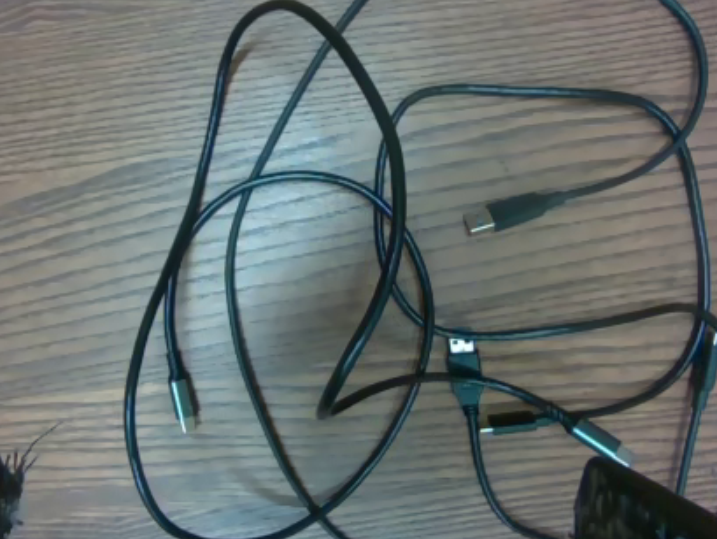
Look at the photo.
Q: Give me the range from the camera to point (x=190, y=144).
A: 29.4cm
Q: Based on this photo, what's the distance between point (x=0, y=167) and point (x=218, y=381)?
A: 16.5cm
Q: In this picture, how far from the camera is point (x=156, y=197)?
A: 29.4cm
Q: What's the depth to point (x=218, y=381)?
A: 30.3cm
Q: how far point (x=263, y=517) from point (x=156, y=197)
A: 18.4cm
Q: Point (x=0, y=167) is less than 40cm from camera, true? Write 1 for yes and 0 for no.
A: 1
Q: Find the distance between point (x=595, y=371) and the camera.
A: 31.4cm
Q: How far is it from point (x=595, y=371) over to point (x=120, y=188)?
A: 27.1cm
